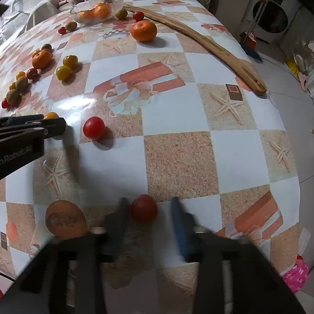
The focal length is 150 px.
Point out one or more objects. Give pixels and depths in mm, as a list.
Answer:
- red cherry tomato [144,208]: 108 mm

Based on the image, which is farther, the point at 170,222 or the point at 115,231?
the point at 170,222

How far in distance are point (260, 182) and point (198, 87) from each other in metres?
0.126

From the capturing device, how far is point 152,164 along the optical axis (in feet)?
0.435

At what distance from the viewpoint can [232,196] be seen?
0.126 meters

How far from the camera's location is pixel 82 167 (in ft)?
0.426

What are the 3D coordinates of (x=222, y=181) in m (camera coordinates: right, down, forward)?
(0.062, 0.022, 0.129)

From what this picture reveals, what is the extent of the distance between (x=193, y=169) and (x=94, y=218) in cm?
10.2

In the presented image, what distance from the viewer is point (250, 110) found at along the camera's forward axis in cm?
15.0

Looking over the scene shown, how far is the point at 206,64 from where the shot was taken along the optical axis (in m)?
0.166

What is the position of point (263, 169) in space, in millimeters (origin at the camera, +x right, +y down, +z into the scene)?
(117, 12, 131)

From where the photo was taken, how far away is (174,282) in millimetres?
102

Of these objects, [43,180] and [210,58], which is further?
[210,58]

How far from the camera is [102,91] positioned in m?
0.150

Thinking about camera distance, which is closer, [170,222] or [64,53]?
[170,222]

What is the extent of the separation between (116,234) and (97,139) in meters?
0.095

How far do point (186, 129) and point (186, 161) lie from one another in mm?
32

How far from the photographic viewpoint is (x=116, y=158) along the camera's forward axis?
5.23 inches
